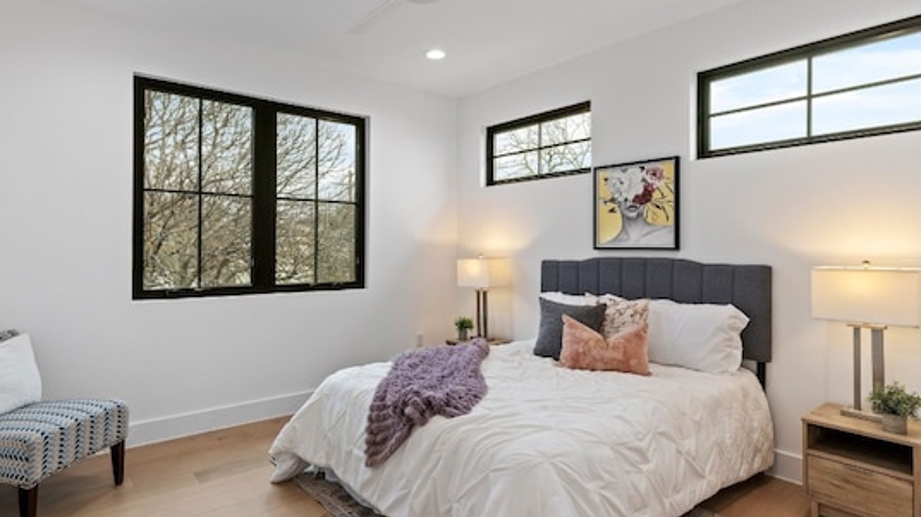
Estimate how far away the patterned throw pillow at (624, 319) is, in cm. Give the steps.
Opposite edges: (599, 301), (649, 301)
True size ≈ 30.3 cm
Size in the image = 649 − 599 = 50 px
Focal length ≈ 530 px
Depth = focal length × true size ÷ size in the image = 530 × 30.3 ÷ 50 = 321.2 cm
